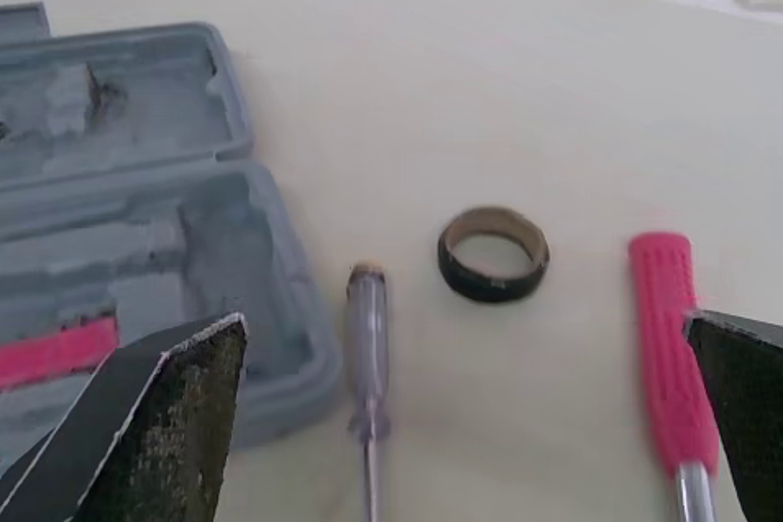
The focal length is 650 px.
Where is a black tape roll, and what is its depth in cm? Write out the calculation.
Position in the image: (481, 286)
Edge pixels: (439, 255), (549, 255)
Size in the image = 549 - 439 = 110 px
Physical size: about 4.1 cm
Depth = focal length * physical size / size in the image = 650 * 4.1 / 110 = 24.2 cm
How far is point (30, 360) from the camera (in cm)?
19.0
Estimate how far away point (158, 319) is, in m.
0.206
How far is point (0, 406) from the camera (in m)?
0.179
